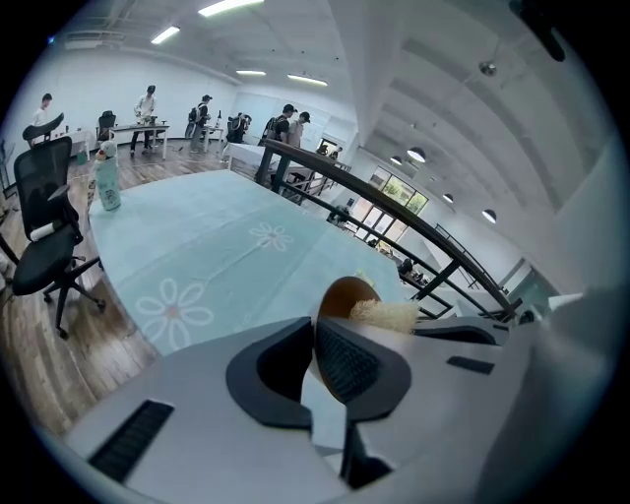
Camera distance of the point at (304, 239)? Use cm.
About 57.1 centimeters.
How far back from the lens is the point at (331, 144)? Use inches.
About 175.2 inches.
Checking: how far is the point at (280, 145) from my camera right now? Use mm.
About 811 millimeters.
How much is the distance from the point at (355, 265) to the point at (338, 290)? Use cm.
About 47.7 centimeters.
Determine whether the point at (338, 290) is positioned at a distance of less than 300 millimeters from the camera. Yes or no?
Yes.
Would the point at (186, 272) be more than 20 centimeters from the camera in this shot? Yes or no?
Yes.
